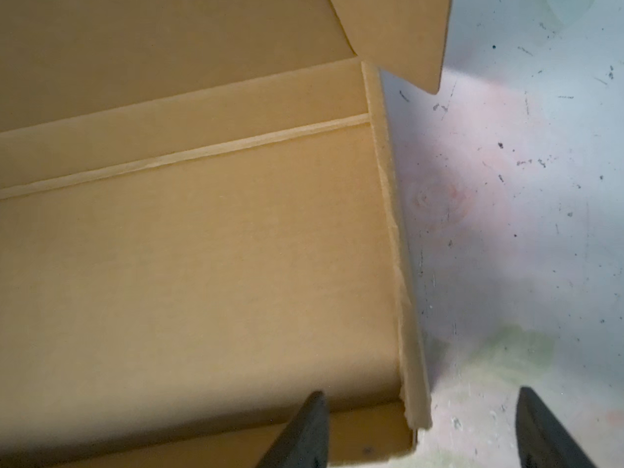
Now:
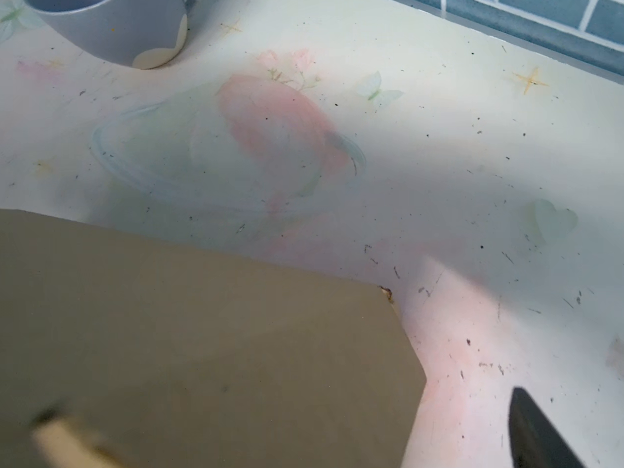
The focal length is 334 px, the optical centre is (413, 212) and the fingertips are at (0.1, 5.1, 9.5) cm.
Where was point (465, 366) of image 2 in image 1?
[502, 170]
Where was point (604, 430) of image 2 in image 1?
out of view
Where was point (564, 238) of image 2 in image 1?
[584, 17]
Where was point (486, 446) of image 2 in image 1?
[542, 238]
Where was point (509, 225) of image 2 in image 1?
[520, 17]
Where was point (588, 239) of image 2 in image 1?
[611, 12]
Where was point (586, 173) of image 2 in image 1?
out of view
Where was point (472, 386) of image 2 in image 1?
[514, 186]
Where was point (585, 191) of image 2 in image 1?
out of view
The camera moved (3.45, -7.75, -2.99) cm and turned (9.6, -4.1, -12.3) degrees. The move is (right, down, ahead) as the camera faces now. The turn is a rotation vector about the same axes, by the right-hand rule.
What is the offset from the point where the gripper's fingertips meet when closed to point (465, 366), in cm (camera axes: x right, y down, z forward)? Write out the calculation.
Match in image 1: (502, 170)
Lens distortion: small, but non-square pixels can throw off triangulation
Estimated depth ~ 23.4 cm
Right of the camera ~ 3.7 cm
Down from the camera ~ 10.1 cm
Offset = (right, down, depth) - fingertips = (3.7, 10.1, 23.4) - (0.1, 5.1, 9.5) = (3.6, 5.0, 13.9) cm
Between the fingers? no
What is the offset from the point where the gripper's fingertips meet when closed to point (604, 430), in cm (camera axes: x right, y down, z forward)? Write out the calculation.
Match in image 1: out of view, so can't triangulate
Estimated depth ~ 21.5 cm
Right of the camera ~ 12.4 cm
Down from the camera ~ 13.1 cm
Offset = (right, down, depth) - fingertips = (12.4, 13.1, 21.5) - (0.1, 5.1, 9.5) = (12.3, 8.0, 12.0) cm
Between the fingers? no
